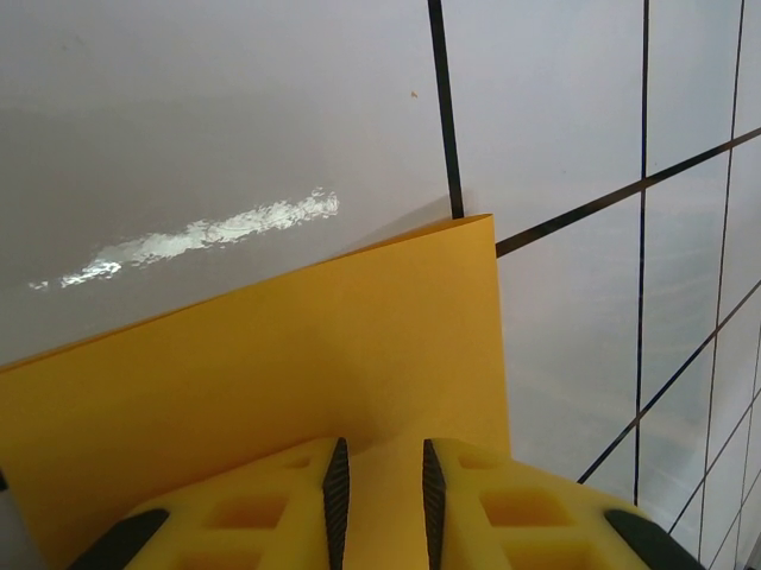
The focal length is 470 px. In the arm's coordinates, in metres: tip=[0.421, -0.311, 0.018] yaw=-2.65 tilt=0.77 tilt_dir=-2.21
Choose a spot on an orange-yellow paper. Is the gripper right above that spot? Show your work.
Orange-yellow paper: pixel (371, 347)
Spot straight below the gripper: (367, 448)
Gap right in the image ≈ 0.001 m
Gap up in the image ≈ 0.022 m
Image right, in the arm's axes = (cos(yaw), sin(yaw)) = (cos(-2.65), sin(-2.65)) = (-0.882, -0.472)
Image up, in the arm's axes = (-sin(yaw), cos(yaw)) = (0.472, -0.882)
Move = gap right * image right + gap up * image up = 0.001 * (-0.882, -0.472) + 0.022 * (0.472, -0.882) = (0.010, -0.020) m
Target = tip + move = (0.421, -0.311) + (0.010, -0.020) = (0.431, -0.331) m
Length of the move = sqrt(0.010^2 + (-0.020)^2) = 0.022 m
Lined up (within 0.02 m)? 0.022 >= 0.02, so no
